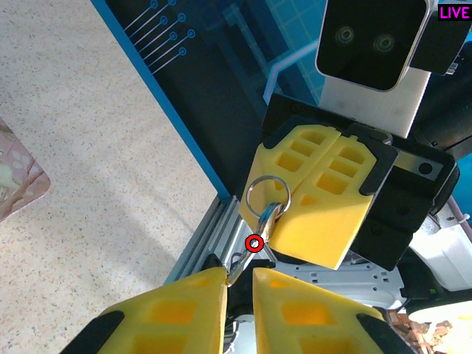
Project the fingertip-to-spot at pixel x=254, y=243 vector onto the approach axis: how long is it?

0.008 m.

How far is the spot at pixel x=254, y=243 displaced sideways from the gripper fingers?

Right: 0.005 m.

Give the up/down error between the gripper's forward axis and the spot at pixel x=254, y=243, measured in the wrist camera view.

Up: 0.009 m.

